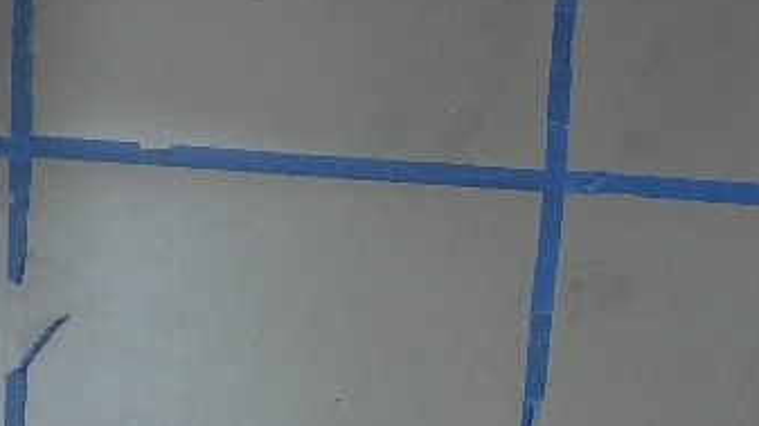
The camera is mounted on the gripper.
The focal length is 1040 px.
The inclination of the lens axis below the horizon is 85°.
